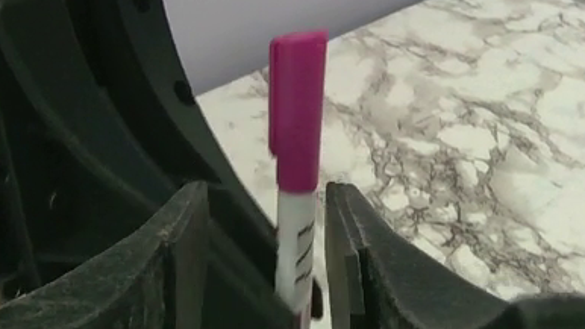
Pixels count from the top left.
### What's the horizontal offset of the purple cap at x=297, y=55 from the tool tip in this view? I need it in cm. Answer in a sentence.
The arm's lateral step to align the jaws with the purple cap at x=297, y=55 is 0.8 cm right.

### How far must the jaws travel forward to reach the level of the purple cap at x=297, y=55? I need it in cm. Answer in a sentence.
Only counting the approach direction, the purple cap at x=297, y=55 is forward of the fingertip plane by 1.7 cm.

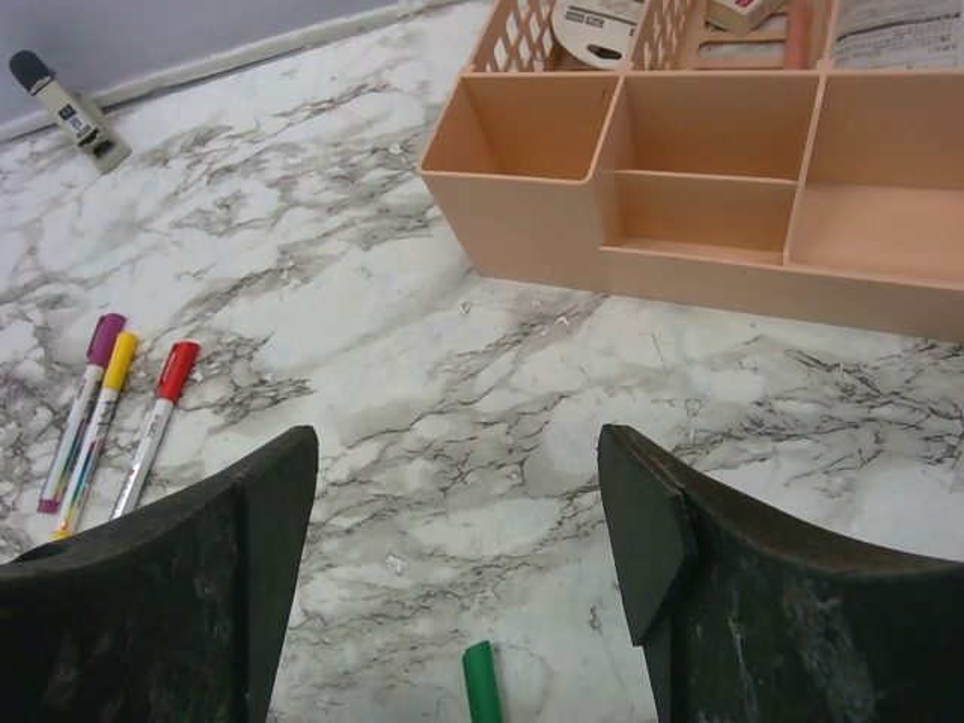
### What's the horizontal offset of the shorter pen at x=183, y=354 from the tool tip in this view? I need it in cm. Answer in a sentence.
The arm's lateral step to align the jaws with the shorter pen at x=183, y=354 is 18.5 cm left.

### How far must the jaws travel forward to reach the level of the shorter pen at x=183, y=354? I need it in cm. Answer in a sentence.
Only counting the approach direction, the shorter pen at x=183, y=354 is forward of the fingertip plane by 16.9 cm.

